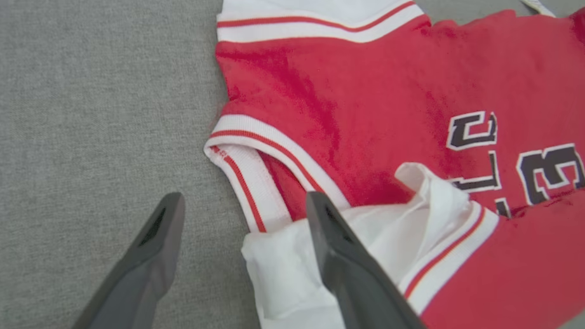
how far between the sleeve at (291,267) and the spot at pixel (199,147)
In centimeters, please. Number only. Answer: 7.7
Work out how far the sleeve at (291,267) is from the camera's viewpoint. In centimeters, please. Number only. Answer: 12.2
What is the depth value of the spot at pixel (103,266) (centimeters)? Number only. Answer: 12.5
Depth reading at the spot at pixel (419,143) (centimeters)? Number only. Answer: 19.6
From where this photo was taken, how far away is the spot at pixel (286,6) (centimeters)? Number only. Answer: 19.4
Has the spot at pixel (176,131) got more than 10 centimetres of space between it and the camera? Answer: Yep.
